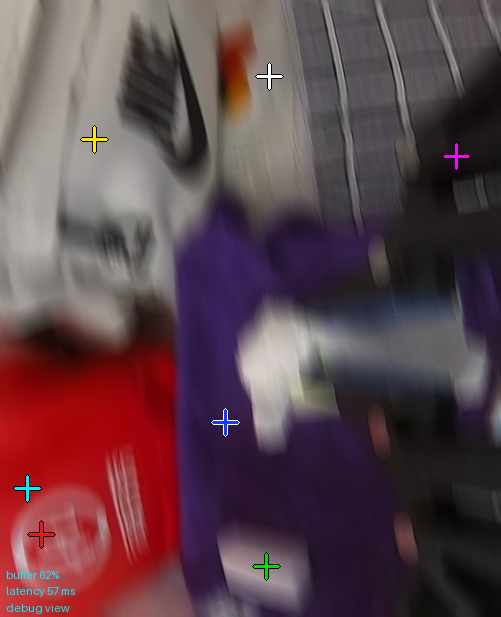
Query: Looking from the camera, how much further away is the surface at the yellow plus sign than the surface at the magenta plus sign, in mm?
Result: 122 mm
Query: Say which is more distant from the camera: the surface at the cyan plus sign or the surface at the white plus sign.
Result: the surface at the white plus sign
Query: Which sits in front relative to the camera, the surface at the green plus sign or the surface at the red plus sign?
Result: the surface at the red plus sign
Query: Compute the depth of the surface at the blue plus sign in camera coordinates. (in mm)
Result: 269 mm
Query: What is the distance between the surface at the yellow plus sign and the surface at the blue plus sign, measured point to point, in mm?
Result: 228 mm
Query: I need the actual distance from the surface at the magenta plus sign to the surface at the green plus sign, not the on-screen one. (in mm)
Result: 299 mm
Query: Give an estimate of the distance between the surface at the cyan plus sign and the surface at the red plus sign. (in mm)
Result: 40 mm
